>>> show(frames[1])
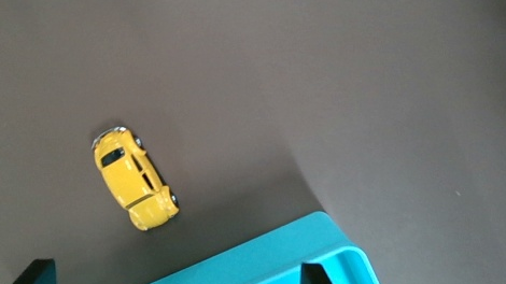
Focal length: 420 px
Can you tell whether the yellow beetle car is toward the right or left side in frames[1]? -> left
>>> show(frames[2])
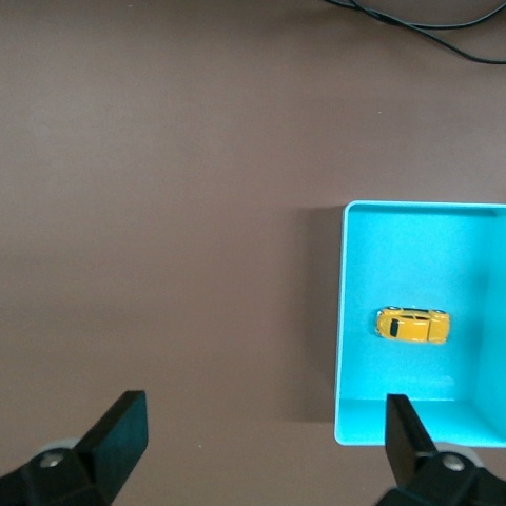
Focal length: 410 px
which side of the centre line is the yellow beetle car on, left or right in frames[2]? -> right
